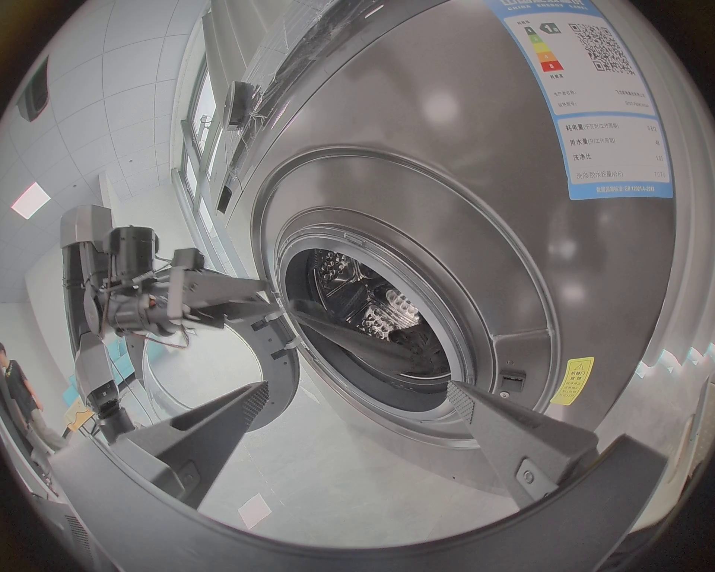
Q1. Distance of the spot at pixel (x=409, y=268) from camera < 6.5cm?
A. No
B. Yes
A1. A. No

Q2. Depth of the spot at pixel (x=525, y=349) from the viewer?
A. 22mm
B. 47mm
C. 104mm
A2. C. 104mm

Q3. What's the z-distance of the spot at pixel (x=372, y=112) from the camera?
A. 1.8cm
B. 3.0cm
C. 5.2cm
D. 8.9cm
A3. D. 8.9cm

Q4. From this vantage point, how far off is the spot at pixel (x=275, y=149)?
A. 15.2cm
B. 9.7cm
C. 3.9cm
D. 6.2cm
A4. A. 15.2cm

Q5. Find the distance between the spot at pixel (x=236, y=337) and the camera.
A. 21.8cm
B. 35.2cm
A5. B. 35.2cm

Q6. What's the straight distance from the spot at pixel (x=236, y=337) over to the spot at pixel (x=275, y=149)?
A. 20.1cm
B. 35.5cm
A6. B. 35.5cm

